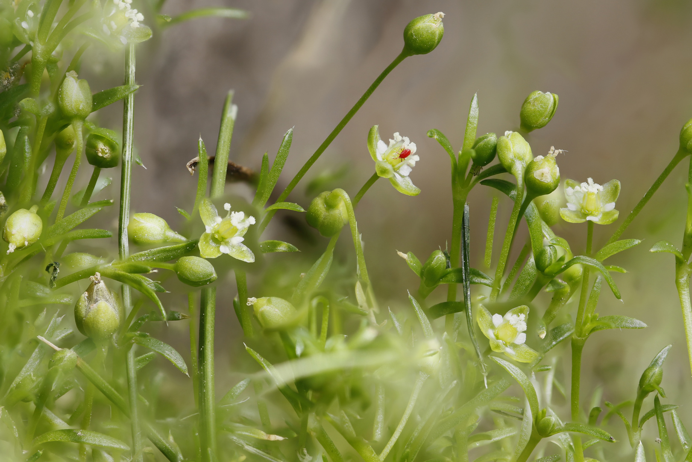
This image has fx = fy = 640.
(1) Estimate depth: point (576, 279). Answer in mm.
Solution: Approx. 29 millimeters.
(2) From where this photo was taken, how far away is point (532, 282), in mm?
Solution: Approx. 28 millimeters.
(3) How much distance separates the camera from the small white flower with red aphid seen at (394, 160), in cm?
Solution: Approx. 2.9 centimeters.
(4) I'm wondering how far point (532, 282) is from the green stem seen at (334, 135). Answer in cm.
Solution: Approx. 1.1 centimeters.
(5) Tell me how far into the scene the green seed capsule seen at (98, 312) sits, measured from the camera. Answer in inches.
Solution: Approx. 1.0 inches.
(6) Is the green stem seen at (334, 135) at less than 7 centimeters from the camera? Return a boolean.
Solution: True
